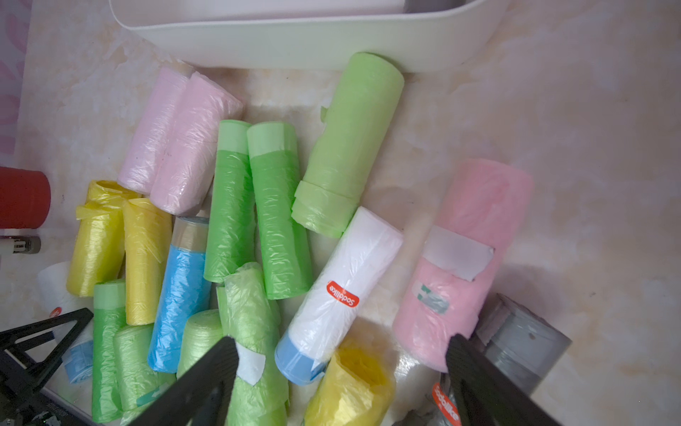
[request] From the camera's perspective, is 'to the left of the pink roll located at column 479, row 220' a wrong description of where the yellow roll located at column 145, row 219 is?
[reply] no
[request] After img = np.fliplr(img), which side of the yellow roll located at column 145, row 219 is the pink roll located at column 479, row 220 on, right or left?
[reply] left
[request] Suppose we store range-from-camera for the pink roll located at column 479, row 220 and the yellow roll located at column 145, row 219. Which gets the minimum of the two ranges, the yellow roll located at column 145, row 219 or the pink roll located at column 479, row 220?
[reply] the pink roll
